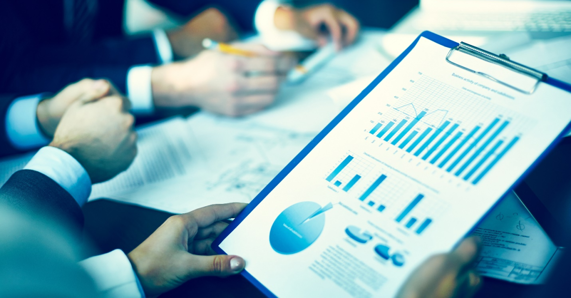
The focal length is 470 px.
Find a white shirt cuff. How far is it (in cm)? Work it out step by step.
Location: (63, 172)
Edge pixels: (37, 152), (90, 192)
Size in the image = √((90 − 37)² + (192 − 152)²) = 66 px
Real size ≈ 7.6 cm
Depth = focal length × real size / size in the image = 470 × 7.6 / 66 = 54.1 cm
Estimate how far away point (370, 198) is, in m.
0.431
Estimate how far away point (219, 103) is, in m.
0.710
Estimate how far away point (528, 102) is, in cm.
42.0
